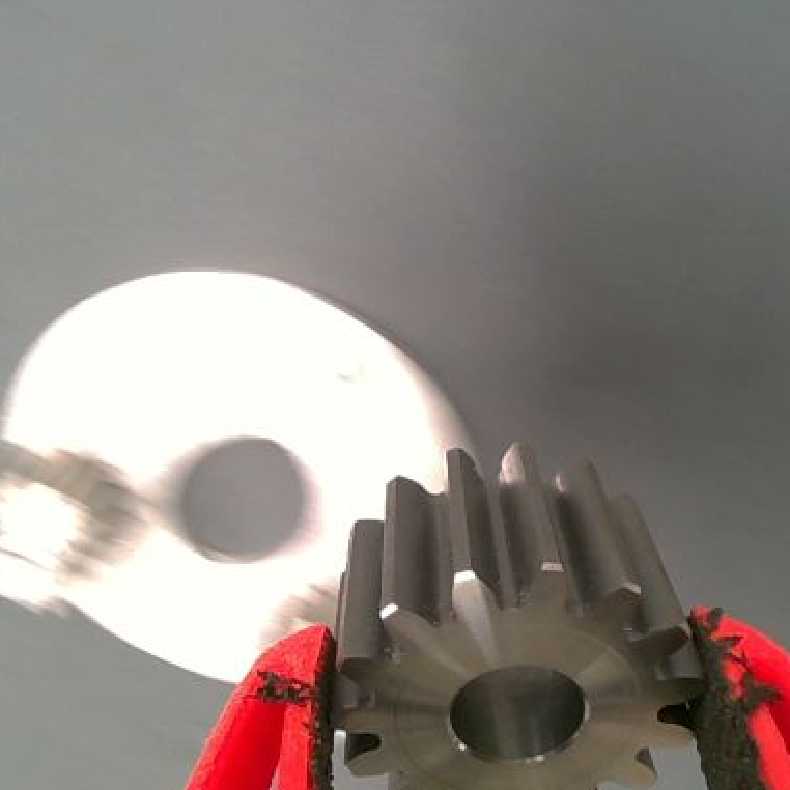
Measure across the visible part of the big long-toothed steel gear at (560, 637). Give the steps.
Real size ~ 3.7 cm
Endpoints: (339, 637), (687, 637)
Apparent size = 687 - 339 = 348 px
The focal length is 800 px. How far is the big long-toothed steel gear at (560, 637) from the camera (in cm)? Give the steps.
Depth = focal length * real size / apparent size = 800 * 3.7 / 348 = 8.5 cm
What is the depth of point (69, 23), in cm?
20.0
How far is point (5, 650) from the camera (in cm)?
26.9
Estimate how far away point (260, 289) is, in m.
0.225
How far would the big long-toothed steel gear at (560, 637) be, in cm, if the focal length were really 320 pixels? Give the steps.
Depth = focal length * real size / apparent size = 320 * 3.7 / 348 = 3.4 cm
